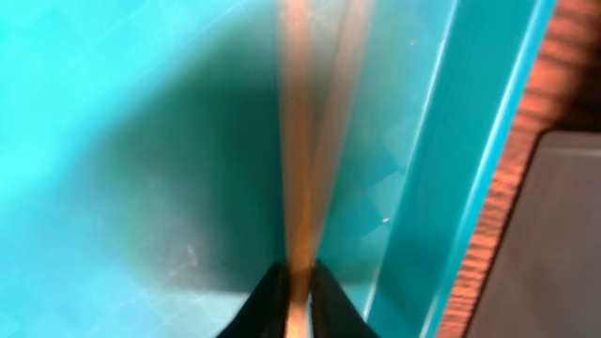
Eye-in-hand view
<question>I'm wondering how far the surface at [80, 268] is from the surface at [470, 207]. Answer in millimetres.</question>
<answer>117 mm</answer>
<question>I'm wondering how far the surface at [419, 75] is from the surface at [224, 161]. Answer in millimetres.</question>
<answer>61 mm</answer>
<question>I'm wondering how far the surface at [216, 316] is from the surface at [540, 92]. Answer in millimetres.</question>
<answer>124 mm</answer>
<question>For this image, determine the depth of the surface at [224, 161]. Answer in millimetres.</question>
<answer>89 mm</answer>
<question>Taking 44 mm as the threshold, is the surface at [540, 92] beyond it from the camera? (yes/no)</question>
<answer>Yes</answer>
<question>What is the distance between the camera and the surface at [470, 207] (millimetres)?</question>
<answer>82 mm</answer>
